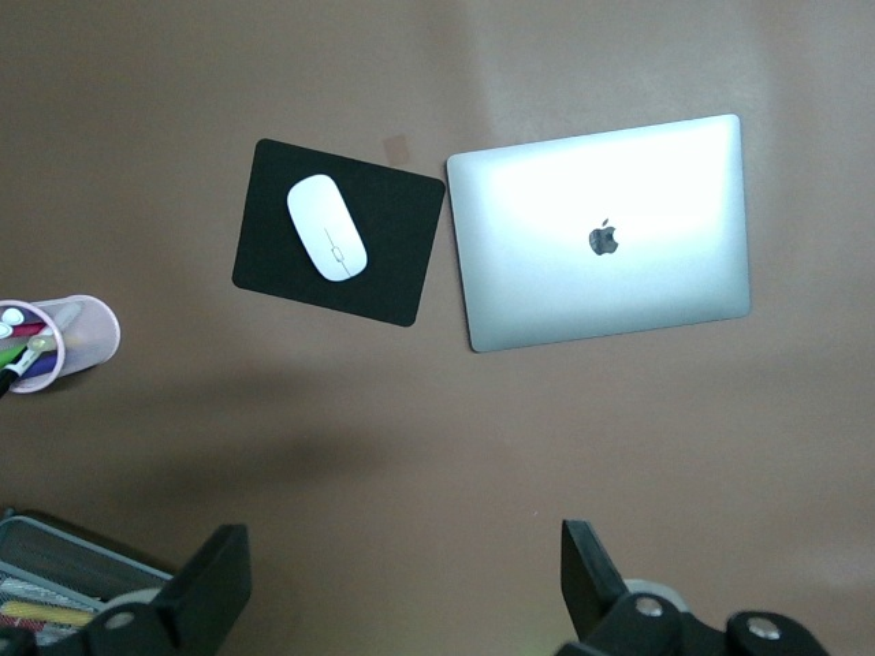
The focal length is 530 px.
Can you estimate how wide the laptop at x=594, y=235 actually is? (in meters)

0.21m.

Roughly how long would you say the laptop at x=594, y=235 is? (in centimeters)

30cm.

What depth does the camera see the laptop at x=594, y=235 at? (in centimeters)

56cm.

